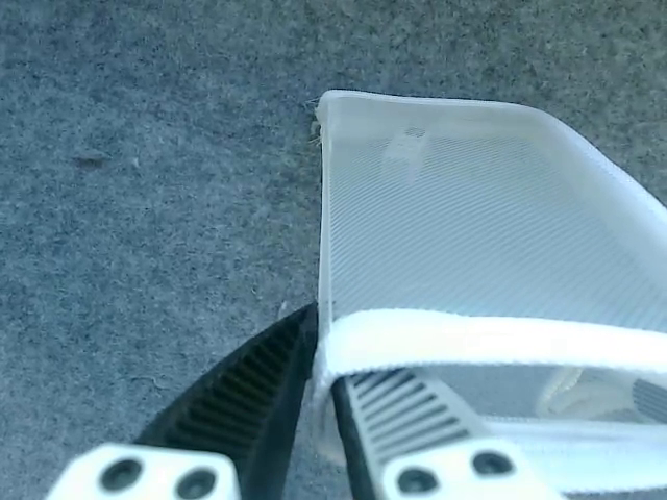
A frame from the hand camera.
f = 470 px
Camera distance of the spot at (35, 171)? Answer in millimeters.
285 millimeters
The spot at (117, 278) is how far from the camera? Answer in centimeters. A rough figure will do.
29 centimeters
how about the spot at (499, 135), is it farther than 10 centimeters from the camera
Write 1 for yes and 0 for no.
1
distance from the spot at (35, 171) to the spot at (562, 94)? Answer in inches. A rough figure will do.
12 inches
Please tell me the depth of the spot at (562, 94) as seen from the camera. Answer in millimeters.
277 millimeters
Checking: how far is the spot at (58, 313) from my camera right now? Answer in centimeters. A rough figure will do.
29 centimeters
